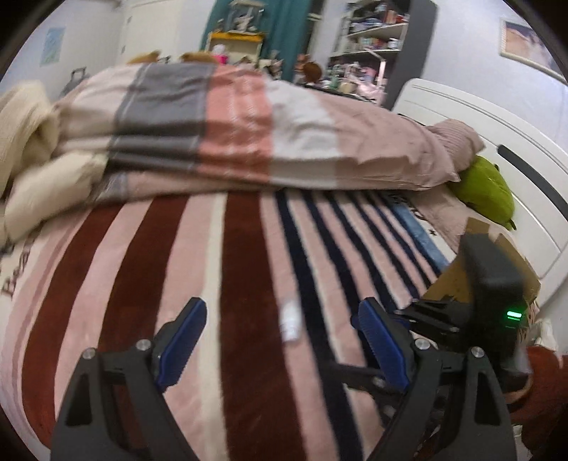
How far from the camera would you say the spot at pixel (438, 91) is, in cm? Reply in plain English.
Close to 82.8 cm.
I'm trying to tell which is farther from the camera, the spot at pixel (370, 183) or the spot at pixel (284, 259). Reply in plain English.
The spot at pixel (370, 183) is more distant.
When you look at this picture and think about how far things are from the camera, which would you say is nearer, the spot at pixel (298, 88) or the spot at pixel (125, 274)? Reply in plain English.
The closer one is the spot at pixel (125, 274).
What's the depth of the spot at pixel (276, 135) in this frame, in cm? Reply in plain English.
About 45.1 cm from the camera.
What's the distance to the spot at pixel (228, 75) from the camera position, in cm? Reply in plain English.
43.2 cm, roughly.
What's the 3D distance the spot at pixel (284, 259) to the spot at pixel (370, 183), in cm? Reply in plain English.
My estimate is 34.9 cm.
